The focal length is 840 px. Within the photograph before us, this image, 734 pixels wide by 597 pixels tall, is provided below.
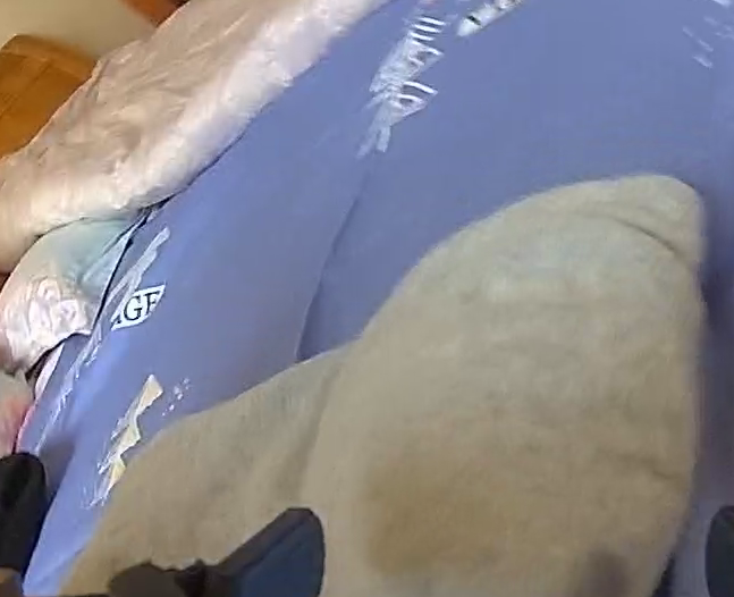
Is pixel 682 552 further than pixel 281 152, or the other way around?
pixel 281 152

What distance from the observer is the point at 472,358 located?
231mm

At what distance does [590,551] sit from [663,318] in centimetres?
7.0

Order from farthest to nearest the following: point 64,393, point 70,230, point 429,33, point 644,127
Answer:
point 70,230, point 64,393, point 429,33, point 644,127

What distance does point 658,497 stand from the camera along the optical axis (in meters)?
0.187

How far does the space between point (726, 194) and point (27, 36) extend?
6.970 ft

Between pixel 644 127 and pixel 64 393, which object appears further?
pixel 64 393

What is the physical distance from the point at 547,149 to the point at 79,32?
2155 mm

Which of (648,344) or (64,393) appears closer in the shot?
(648,344)

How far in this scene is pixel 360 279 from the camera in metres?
0.488

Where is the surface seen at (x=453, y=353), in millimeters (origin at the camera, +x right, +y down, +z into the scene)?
(24, 15, 236)

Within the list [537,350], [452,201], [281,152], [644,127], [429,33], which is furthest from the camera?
[281,152]

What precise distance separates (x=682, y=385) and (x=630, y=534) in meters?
0.045

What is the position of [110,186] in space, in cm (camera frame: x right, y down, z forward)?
(-39.7, -17.0, 125.5)

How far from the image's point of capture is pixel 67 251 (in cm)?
122.7

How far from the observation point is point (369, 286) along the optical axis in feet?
1.544

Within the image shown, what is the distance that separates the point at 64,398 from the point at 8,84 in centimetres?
119.9

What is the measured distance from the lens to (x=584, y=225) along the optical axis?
24.3cm

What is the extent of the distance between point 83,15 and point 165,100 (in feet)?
3.743

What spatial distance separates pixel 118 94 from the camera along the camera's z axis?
162.7 cm

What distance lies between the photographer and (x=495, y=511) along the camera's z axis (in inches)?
7.66

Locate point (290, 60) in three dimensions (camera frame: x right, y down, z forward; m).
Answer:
(-0.099, -0.291, 1.015)

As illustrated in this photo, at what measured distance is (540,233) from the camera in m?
0.249
